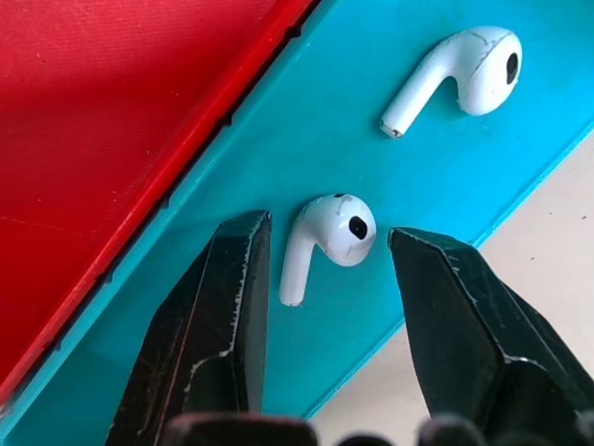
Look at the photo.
| pixel (356, 288) minus pixel (201, 168) depth (m) | 0.04 |
| real distance the earbud at (327, 236) to pixel (195, 139) (m) | 0.04 |
| viewer distance to the earbud at (327, 236) (m) | 0.09 |
